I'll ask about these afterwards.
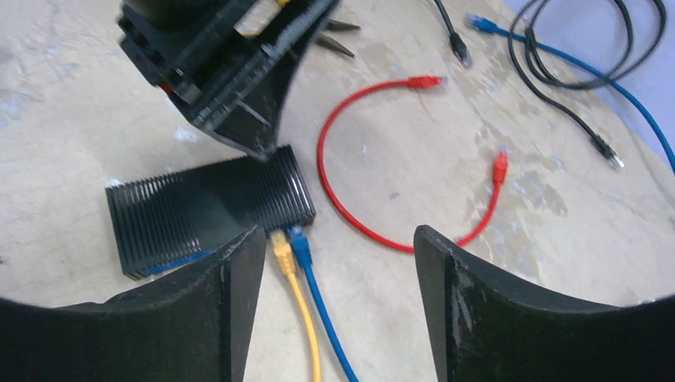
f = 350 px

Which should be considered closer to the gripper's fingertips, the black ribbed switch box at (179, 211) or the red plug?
the black ribbed switch box
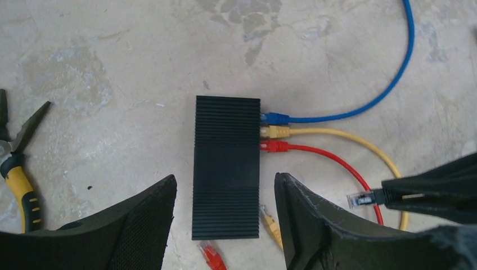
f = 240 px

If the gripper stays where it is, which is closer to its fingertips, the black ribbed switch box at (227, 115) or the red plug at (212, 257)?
the black ribbed switch box
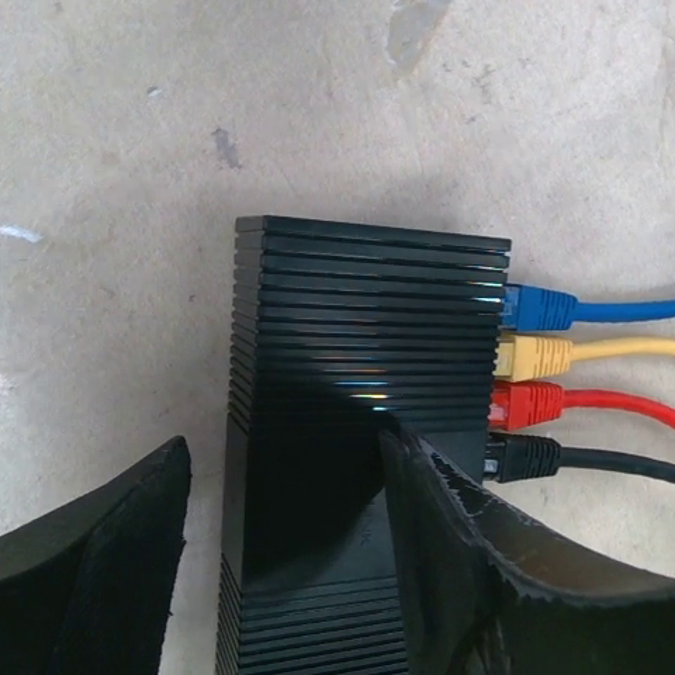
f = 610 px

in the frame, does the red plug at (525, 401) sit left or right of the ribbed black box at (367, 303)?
right
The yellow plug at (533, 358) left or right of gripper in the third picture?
right
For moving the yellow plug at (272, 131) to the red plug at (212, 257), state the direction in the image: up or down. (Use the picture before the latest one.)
down
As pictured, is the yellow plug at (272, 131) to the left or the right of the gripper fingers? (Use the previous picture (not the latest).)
right
